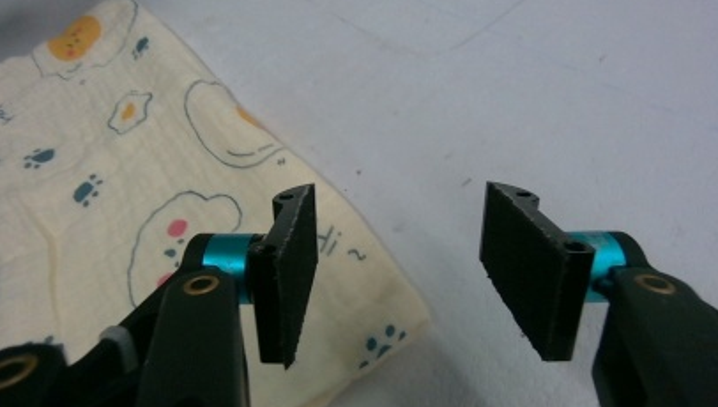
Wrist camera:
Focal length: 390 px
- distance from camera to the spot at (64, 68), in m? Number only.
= 0.258
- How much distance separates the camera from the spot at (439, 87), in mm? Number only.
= 178
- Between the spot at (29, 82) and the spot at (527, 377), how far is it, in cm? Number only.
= 33.7
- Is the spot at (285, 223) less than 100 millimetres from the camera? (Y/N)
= Y.
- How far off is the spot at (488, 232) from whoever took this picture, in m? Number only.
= 0.098
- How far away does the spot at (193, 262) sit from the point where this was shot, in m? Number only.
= 0.077
